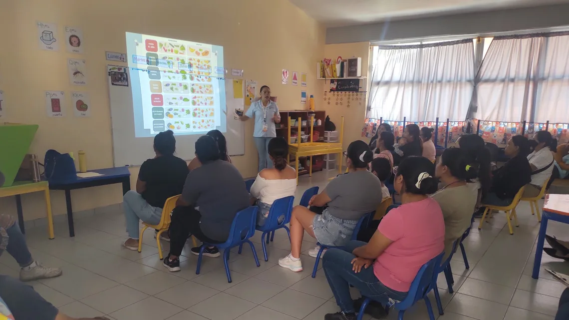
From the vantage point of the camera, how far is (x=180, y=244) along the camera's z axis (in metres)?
2.76

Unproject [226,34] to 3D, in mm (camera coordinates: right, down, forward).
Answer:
(-896, -1954, 5480)

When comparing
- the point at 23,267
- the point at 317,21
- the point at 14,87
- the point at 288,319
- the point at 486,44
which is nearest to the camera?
the point at 288,319

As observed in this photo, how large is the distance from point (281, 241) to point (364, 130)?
4.63m

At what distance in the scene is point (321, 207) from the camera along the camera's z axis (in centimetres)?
297

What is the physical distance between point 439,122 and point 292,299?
5420 millimetres

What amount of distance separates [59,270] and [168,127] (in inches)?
97.8

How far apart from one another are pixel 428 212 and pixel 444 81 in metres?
5.63

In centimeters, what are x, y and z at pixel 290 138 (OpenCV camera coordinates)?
(12, -42, 674)

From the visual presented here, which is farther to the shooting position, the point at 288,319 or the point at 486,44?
the point at 486,44

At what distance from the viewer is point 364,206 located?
2475 mm

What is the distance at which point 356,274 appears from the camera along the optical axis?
6.24 ft

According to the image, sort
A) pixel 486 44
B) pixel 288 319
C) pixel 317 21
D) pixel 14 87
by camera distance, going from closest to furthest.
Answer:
pixel 288 319 < pixel 14 87 < pixel 486 44 < pixel 317 21

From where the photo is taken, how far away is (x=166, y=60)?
15.4 ft

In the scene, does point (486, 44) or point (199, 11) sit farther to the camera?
point (486, 44)

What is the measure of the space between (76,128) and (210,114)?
1.92 metres

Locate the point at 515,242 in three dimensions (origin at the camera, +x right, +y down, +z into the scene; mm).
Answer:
(2321, 826, 3539)

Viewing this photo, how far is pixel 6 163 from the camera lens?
9.90ft

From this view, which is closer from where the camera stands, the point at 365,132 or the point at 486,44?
the point at 486,44

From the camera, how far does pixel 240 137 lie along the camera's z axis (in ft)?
19.7

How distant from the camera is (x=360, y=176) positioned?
2457 millimetres

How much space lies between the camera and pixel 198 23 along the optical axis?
5.05m

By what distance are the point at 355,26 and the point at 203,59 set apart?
370cm
